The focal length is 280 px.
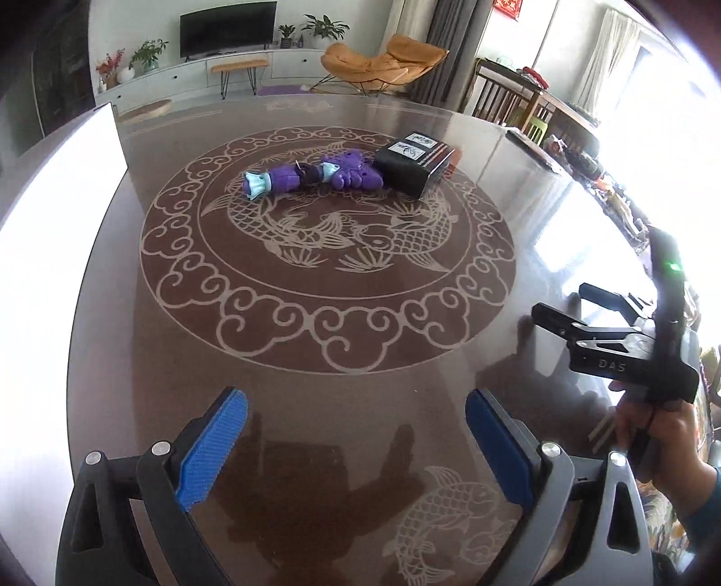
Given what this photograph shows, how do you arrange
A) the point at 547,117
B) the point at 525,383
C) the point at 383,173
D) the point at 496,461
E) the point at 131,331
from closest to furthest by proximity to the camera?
the point at 496,461
the point at 131,331
the point at 525,383
the point at 383,173
the point at 547,117

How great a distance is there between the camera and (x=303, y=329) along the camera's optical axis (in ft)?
0.570

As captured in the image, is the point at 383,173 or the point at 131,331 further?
the point at 383,173

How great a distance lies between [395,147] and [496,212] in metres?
0.146

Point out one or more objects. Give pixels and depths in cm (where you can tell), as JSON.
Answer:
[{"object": "wooden chair", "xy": [508, 94]}, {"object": "long black box", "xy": [414, 164], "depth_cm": 24.2}, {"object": "glossy brown table", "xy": [316, 406], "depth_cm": 15.1}, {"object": "white panel", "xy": [58, 190]}]

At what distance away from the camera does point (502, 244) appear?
261 millimetres

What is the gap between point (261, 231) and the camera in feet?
0.692

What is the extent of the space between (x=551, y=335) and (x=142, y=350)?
0.330m

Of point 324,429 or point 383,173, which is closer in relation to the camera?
point 324,429

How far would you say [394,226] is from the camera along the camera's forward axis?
0.240 m

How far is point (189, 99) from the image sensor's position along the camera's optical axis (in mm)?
1664

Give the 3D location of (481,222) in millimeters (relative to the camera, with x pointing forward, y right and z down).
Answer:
(275, 143, -101)

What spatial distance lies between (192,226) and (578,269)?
45.0 cm

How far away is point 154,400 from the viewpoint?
13.1 centimetres

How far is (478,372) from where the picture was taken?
0.179 m

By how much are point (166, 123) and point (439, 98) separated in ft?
8.169

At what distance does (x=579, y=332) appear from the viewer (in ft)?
0.569

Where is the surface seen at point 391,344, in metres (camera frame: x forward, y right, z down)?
(0.179, 0.024, 0.021)
